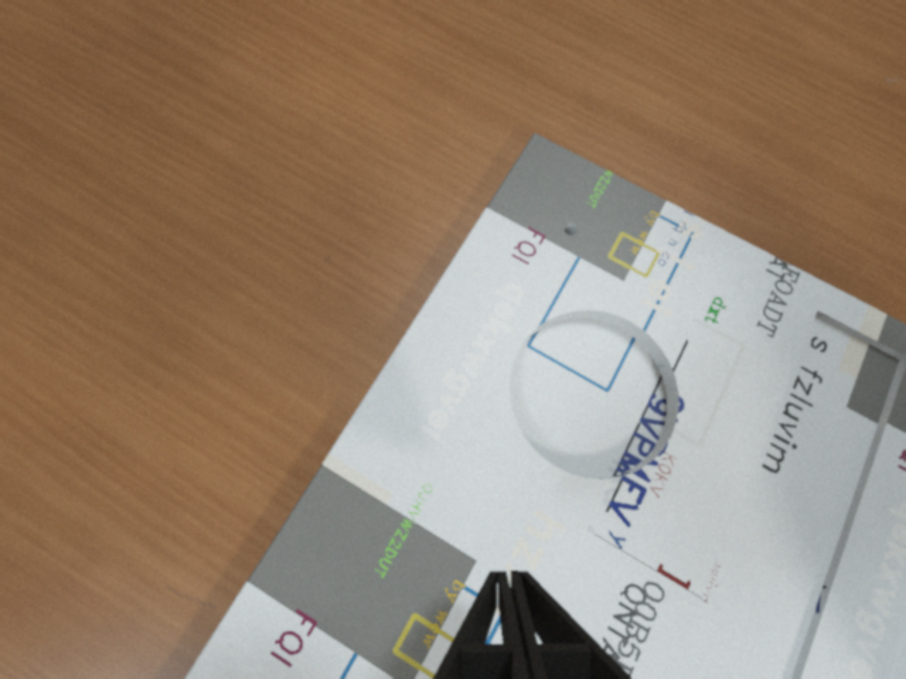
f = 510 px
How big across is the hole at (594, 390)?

4.9 centimetres

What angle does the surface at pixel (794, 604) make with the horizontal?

0 degrees

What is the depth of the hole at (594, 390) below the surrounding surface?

0.8 centimetres

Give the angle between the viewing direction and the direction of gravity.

16 degrees

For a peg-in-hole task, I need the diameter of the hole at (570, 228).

0.4 centimetres

